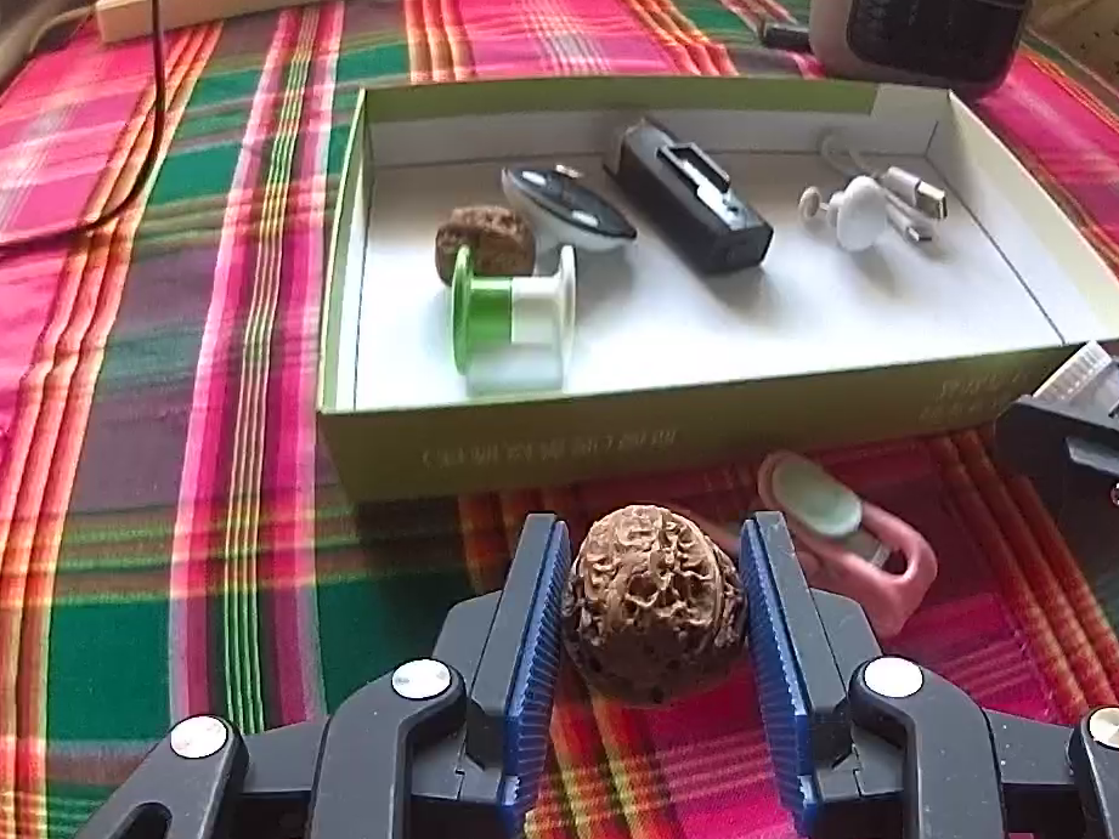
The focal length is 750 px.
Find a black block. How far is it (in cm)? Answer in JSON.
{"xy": [695, 200], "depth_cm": 23.5}
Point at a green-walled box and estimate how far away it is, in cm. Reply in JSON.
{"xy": [531, 449], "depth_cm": 16.6}
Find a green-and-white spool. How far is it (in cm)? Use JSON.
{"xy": [513, 316], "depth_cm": 18.7}
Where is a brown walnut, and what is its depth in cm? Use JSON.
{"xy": [653, 601], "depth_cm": 9.6}
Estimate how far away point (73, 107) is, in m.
0.28
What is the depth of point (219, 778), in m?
0.06
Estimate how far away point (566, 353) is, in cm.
19.0
